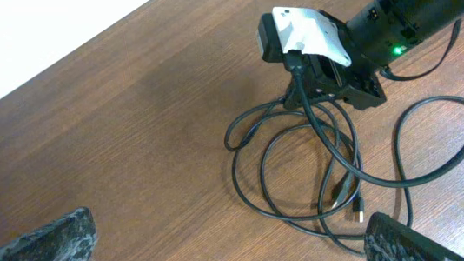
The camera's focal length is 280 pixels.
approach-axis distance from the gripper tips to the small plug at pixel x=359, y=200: 0.23 m
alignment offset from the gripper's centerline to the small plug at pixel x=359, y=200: right 0.17 m, down 0.19 m
